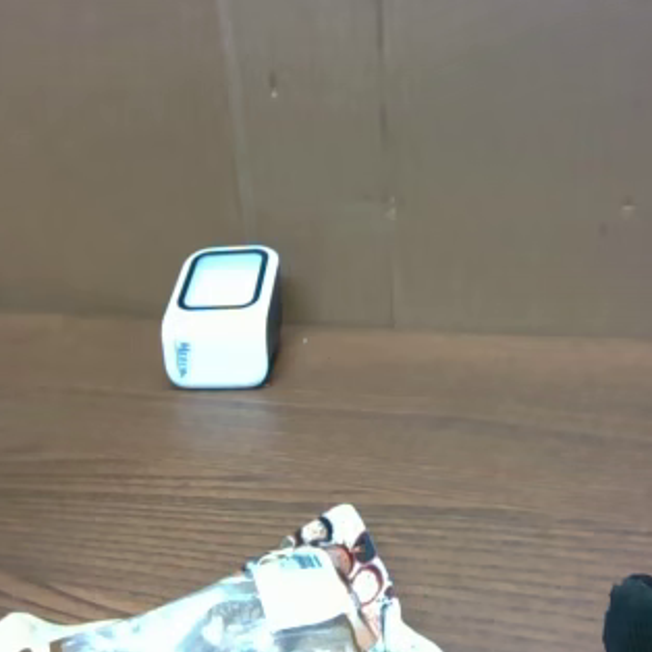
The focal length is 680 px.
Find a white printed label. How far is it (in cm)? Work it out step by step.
Position in the image: (302, 588)
Edges: (259, 599), (337, 576)
Span in pixels = √((337 - 259)² + (599 - 576)²) = 81 px
Physical span ≈ 3.7 cm
Distance from the camera = focal length × physical span / span in pixels = 680 × 3.7 / 81 = 31.1 cm
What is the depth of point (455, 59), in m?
0.53
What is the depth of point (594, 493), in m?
0.40
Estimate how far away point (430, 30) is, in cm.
52.9
